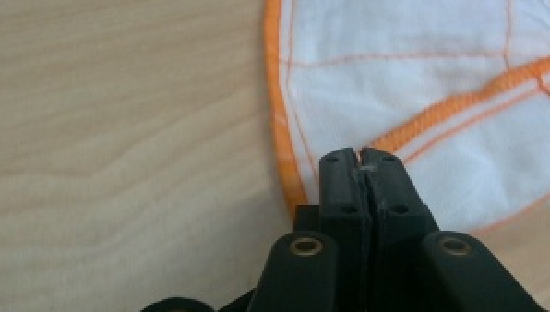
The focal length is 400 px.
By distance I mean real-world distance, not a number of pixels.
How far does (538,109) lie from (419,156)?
0.056 metres

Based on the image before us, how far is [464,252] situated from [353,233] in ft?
0.070

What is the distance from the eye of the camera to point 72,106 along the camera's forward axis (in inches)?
6.33

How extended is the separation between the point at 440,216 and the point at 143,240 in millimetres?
97

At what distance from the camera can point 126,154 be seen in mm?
151

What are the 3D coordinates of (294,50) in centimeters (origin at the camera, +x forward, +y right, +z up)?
(17.3, 0.9, 4.5)

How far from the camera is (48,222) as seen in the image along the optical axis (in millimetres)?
139

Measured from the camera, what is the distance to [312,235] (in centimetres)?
7.7

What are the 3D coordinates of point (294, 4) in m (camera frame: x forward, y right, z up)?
(0.185, 0.009, 0.069)

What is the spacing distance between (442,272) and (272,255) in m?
0.029

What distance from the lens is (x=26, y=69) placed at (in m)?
0.169

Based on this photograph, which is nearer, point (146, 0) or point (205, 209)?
point (205, 209)

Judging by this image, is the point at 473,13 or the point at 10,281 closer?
the point at 10,281

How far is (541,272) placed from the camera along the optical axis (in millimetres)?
127

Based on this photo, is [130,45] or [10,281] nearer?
[10,281]

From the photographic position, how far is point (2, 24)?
0.591ft

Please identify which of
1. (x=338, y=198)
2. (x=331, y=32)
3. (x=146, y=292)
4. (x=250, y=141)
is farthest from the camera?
(x=331, y=32)

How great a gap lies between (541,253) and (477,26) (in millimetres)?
97

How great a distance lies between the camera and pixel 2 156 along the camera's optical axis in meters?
0.151

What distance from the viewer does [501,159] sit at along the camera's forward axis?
0.135m

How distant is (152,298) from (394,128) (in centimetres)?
10.2

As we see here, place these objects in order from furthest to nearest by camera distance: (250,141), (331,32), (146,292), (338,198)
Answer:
(331,32) → (250,141) → (146,292) → (338,198)

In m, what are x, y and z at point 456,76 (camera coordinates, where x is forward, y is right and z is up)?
(0.160, 0.076, 0.033)
